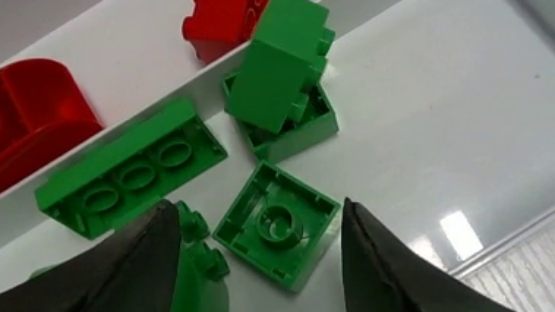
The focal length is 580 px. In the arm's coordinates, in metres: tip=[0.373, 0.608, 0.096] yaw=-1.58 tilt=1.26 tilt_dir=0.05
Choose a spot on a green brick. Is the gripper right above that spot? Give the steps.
Green brick: pixel (280, 227)
Spot straight below the gripper: (286, 250)
Offset right in the picture ≈ -0.003 m
Offset up in the picture ≈ 0.009 m
Picture right, in the arm's axes = (cos(yaw), sin(yaw)) = (cos(-1.58), sin(-1.58)) = (-0.009, -1.000)
Picture up, in the arm's axes = (-sin(yaw), cos(yaw)) = (1.000, -0.009)
Move = offset right × picture right + offset up × picture up = -0.003 × (-0.009, -1.000) + 0.009 × (1.000, -0.009) = (0.009, 0.003) m
Goal = tip + move = (0.373, 0.608) + (0.009, 0.003) = (0.382, 0.611) m
Distance to move = √(0.009² + 0.003²) = 0.009 m
Lined up (within 0.02 m)? 0.009 < 0.02, so yes
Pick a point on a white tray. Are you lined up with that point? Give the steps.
White tray: pixel (495, 81)
Spot straight below the gripper: (286, 250)
Offset right in the picture ≈ 0.076 m
Offset up in the picture ≈ 0.065 m
Picture right, in the arm's axes = (cos(yaw), sin(yaw)) = (cos(-1.58), sin(-1.58)) = (-0.009, -1.000)
Picture up, in the arm's axes = (-sin(yaw), cos(yaw)) = (1.000, -0.009)
Move = offset right × picture right + offset up × picture up = 0.076 × (-0.009, -1.000) + 0.065 × (1.000, -0.009) = (0.064, -0.077) m
Goal = tip + move = (0.373, 0.608) + (0.064, -0.077) = (0.437, 0.531) m
Distance to move = √(0.064² + (-0.077)²) = 0.100 m
Lined up (within 0.02 m)? 0.100 ≥ 0.02, so no
